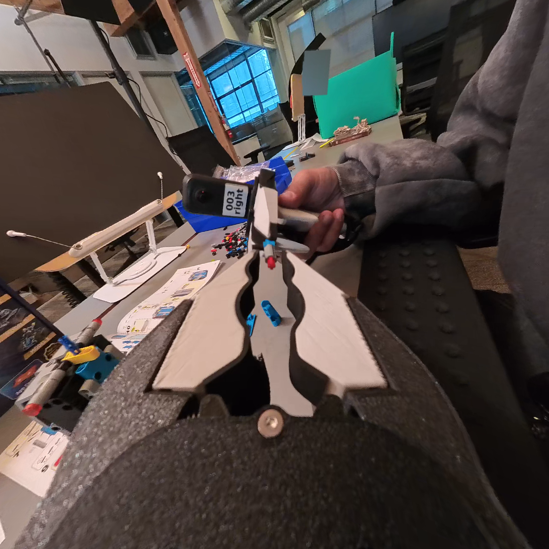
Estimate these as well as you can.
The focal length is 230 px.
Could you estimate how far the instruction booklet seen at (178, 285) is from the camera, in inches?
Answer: 18.1
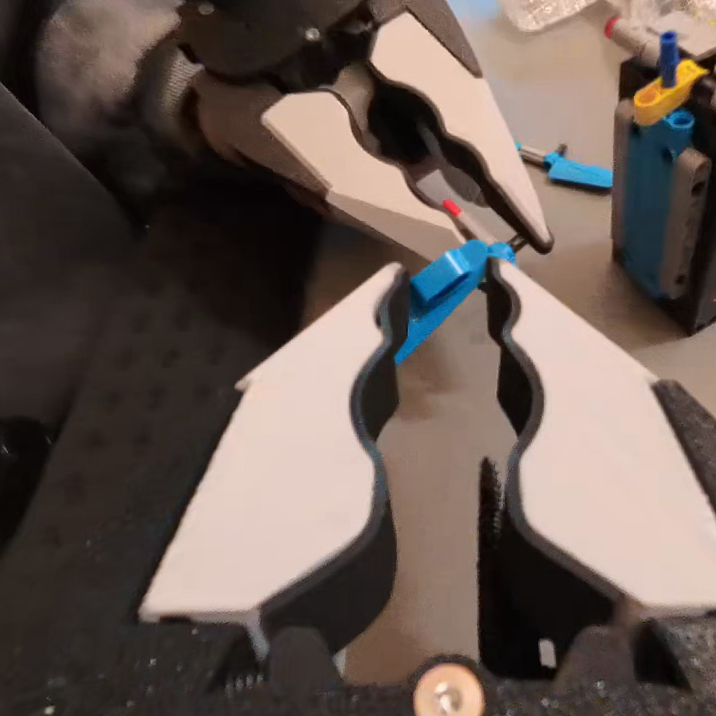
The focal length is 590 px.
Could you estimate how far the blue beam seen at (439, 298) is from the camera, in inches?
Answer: 5.9
